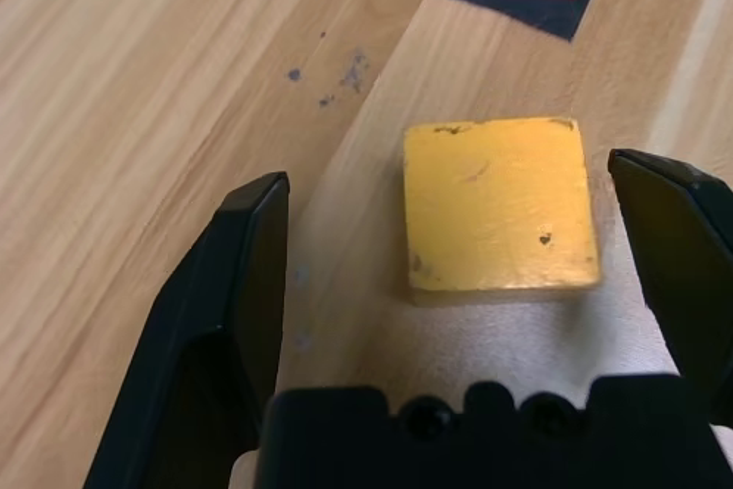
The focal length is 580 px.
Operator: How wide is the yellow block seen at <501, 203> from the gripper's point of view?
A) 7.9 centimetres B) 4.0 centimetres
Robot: B)
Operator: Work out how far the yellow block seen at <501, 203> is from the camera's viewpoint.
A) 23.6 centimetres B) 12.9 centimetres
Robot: B)
